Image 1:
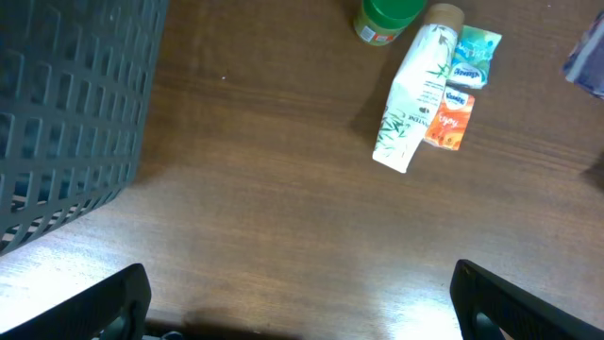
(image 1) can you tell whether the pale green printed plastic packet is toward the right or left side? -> right
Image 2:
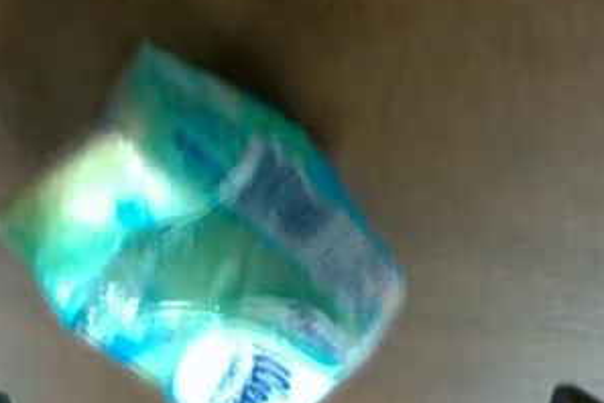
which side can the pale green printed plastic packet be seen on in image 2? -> left
